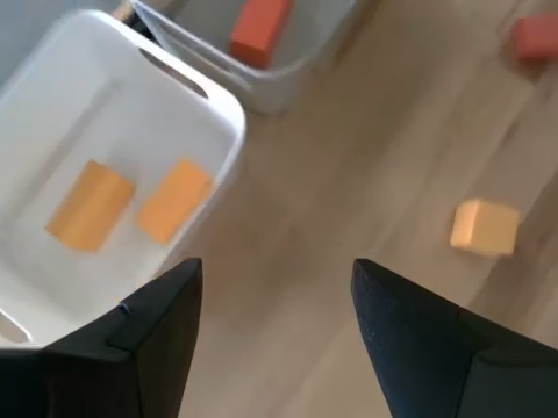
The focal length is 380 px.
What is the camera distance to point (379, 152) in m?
0.290

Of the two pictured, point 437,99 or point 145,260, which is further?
point 437,99

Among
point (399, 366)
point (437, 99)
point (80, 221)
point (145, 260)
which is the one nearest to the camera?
point (399, 366)

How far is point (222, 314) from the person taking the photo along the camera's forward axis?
0.880 feet

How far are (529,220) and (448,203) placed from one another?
2.27 inches

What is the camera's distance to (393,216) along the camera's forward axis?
28.3 cm

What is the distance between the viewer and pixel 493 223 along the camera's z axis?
0.835 feet

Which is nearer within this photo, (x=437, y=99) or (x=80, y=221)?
(x=80, y=221)

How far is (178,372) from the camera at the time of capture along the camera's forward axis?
0.081m

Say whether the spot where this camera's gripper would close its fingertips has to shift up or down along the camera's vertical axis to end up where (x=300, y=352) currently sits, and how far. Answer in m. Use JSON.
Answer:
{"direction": "down", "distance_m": 0.081}

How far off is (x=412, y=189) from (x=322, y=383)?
0.153 metres

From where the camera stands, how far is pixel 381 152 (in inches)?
11.42

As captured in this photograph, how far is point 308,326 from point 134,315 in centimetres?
21.5

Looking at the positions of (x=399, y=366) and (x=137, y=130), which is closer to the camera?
(x=399, y=366)

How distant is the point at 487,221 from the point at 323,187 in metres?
0.109

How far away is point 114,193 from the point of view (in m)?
0.263

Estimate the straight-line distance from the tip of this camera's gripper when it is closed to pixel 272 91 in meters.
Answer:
0.167

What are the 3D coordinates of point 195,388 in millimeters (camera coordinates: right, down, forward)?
(-59, 127, 260)

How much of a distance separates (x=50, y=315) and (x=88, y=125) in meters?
0.147

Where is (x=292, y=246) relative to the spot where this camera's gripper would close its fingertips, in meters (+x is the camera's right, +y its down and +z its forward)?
(0.008, 0.008, 0.168)

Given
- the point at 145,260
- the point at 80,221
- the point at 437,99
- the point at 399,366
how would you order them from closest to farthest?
the point at 399,366 < the point at 80,221 < the point at 145,260 < the point at 437,99

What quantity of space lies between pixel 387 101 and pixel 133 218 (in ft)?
0.705

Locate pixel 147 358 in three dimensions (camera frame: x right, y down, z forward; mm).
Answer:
(-23, 26, 62)

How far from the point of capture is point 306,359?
265 mm

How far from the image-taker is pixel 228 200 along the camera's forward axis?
284mm

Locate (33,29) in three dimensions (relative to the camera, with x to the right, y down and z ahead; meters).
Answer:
(-0.791, -0.579, 1.147)

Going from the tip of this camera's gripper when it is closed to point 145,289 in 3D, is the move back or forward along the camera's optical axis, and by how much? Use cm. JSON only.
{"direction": "back", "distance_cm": 2.9}
